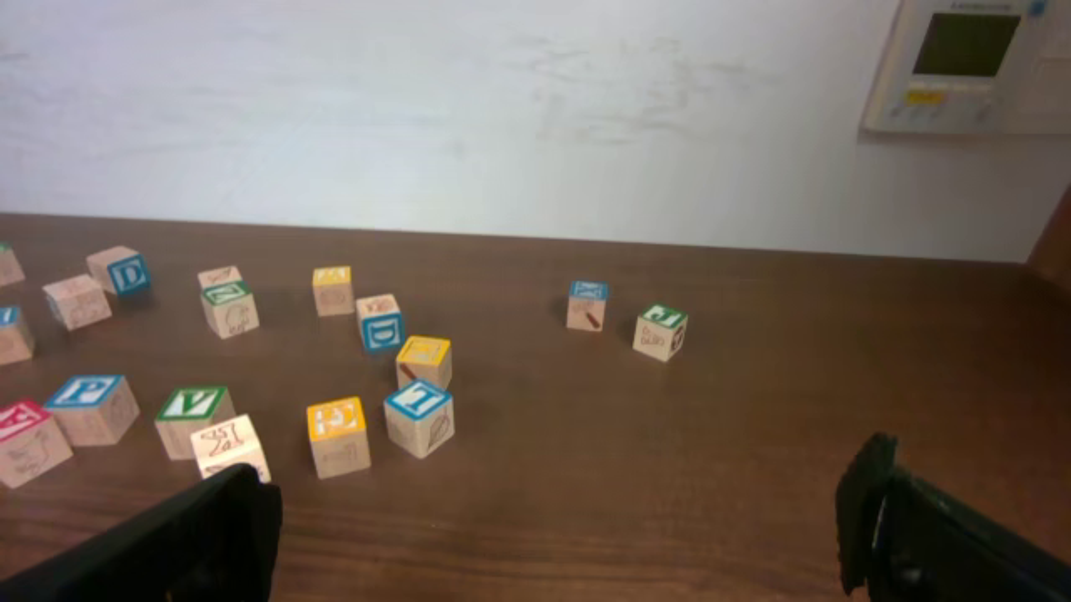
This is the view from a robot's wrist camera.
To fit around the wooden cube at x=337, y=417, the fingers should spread 0.03 metres.
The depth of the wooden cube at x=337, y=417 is 0.31 metres.
